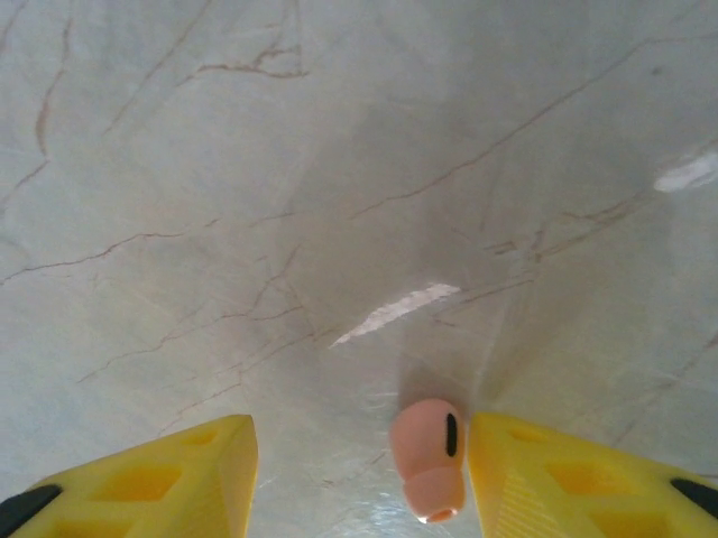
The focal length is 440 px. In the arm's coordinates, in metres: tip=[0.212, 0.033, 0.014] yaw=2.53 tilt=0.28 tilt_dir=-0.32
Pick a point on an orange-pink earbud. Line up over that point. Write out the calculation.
Orange-pink earbud: at (427, 430)
Going straight down, the gripper lands at: (369, 409)
Error right in the image ≈ 0.014 m
Error up in the image ≈ 0.003 m
Image right, in the arm's axes = (cos(yaw), sin(yaw)) = (cos(2.53), sin(2.53)) = (-0.819, 0.574)
Image up, in the arm's axes = (-sin(yaw), cos(yaw)) = (-0.574, -0.819)
Move = error right × image right + error up × image up = 0.014 × (-0.819, 0.574) + 0.003 × (-0.574, -0.819) = (-0.013, 0.006) m
New position = tip + move = (0.212, 0.033) + (-0.013, 0.006) = (0.199, 0.039) m
Distance to move = √((-0.013)² + 0.006²) = 0.014 m
Lined up before the move (within 0.02 m)? 0.014 < 0.02, so yes
